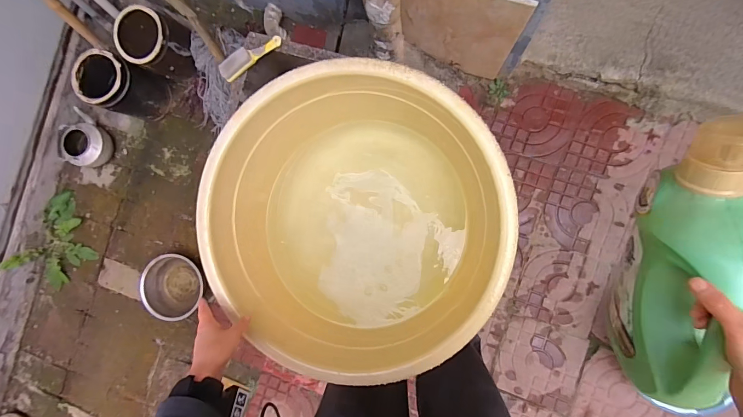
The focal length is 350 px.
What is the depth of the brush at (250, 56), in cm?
78.3
